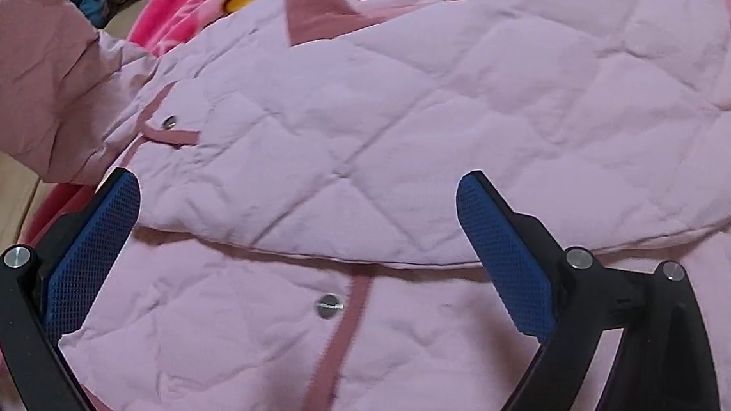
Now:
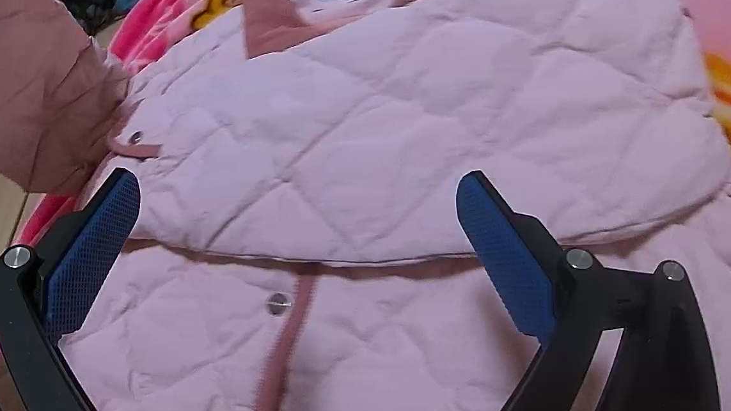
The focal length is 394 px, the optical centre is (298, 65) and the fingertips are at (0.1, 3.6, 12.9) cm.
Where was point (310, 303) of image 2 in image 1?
[366, 306]
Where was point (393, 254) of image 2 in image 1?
[463, 256]
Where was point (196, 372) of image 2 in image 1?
[235, 377]
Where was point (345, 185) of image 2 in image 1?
[412, 182]
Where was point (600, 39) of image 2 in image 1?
[659, 46]
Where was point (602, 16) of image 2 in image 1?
[660, 24]
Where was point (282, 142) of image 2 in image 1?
[340, 134]
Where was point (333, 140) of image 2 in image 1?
[397, 135]
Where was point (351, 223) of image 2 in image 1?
[418, 223]
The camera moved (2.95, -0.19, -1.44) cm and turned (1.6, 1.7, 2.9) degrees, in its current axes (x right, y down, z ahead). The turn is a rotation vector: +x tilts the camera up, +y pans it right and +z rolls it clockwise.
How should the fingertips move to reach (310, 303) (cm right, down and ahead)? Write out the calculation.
In image 1: (366, 306)
Lens distortion: too large to triangulate
Depth by eye ≈ 18.6 cm
Right of the camera ≈ 0.7 cm
Down from the camera ≈ 12.9 cm
Offset = (right, down, depth) - fingertips = (0.7, 12.9, 18.6) - (0.1, 3.6, 12.9) = (0.6, 9.3, 5.7) cm
Between the fingers? no
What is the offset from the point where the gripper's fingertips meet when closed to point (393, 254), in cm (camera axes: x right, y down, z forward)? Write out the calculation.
In image 1: (463, 256)
Lens distortion: too large to triangulate
Depth by eye ≈ 16.4 cm
Right of the camera ≈ 4.4 cm
Down from the camera ≈ 8.7 cm
Offset = (right, down, depth) - fingertips = (4.4, 8.7, 16.4) - (0.1, 3.6, 12.9) = (4.3, 5.1, 3.5) cm
Between the fingers? no
